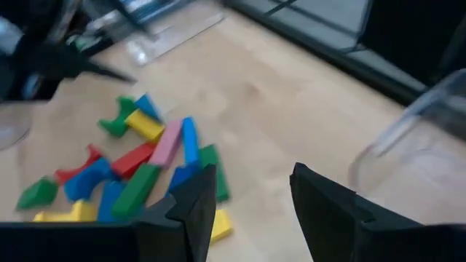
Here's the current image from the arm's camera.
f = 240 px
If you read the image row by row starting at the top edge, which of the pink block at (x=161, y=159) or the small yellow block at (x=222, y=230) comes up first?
the pink block
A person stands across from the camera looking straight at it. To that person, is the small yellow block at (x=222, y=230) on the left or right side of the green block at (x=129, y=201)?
left
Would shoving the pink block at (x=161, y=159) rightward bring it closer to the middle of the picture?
yes
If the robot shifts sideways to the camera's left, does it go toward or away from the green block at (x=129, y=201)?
toward
